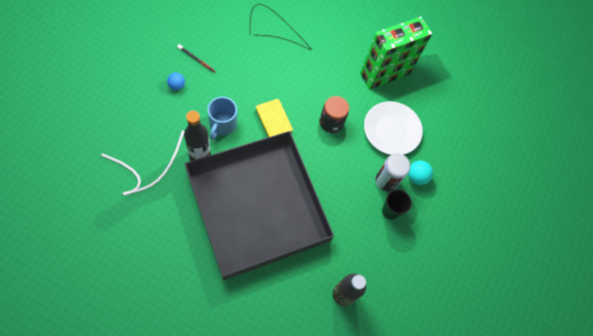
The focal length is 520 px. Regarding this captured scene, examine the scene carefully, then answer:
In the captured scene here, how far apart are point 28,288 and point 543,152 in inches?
57.14

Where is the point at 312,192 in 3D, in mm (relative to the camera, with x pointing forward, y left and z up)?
(1378, -43, -65)

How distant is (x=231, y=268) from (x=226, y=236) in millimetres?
84

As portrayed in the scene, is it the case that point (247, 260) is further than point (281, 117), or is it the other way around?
point (281, 117)

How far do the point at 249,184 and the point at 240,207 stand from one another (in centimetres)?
6.9

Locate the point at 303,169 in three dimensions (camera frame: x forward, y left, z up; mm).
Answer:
(1399, -18, -4)

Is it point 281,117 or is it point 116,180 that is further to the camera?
point 281,117

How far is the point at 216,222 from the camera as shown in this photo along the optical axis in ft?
4.446

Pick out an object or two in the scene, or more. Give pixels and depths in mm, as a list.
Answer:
- pencil (196, 58): 1528 mm
- mug (222, 113): 1476 mm
- bottle (349, 289): 1177 mm
- ball (175, 81): 1451 mm

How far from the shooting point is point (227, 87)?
1.514 metres

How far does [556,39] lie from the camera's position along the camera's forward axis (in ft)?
5.595

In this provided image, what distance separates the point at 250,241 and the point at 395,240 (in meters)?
0.388

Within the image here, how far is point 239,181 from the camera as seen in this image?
1.405m

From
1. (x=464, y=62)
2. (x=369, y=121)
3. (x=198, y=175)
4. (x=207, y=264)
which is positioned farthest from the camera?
(x=464, y=62)

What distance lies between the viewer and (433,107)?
1.559 metres

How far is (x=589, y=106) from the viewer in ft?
5.310

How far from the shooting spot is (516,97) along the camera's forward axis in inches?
63.13

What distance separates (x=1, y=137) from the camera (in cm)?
138.7
